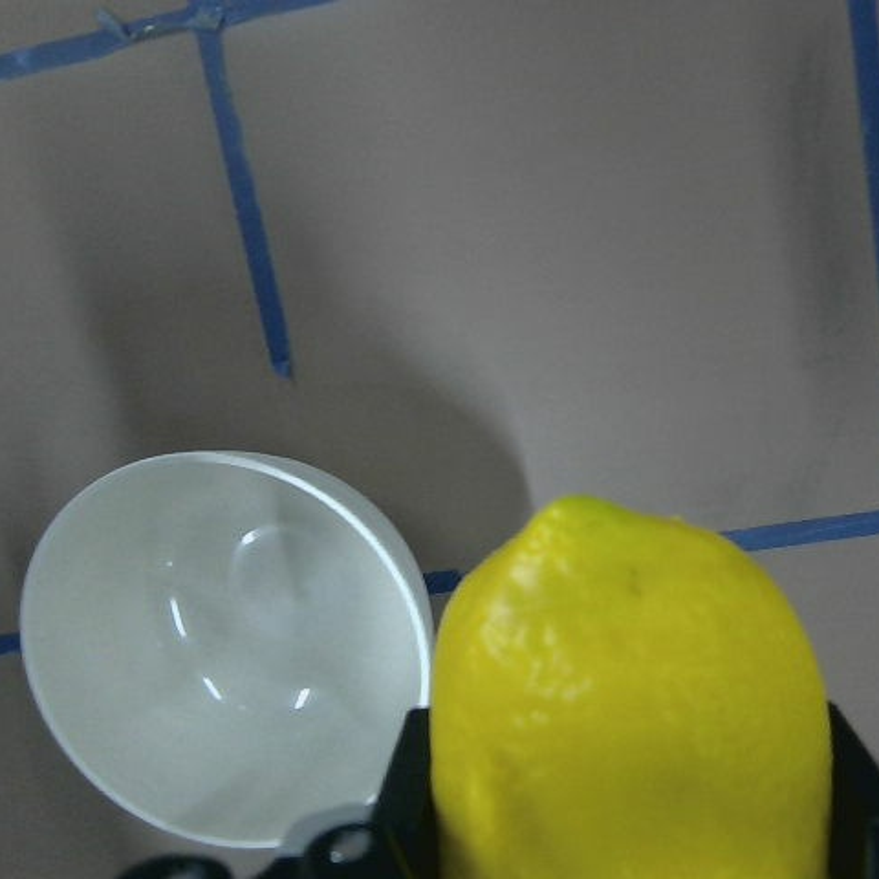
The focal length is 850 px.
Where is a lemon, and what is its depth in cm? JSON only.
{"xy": [632, 724], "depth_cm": 11.8}
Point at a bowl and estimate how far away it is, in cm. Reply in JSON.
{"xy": [226, 612], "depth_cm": 37.4}
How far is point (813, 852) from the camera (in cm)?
12.7
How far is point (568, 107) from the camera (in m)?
0.319
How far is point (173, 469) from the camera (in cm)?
30.7
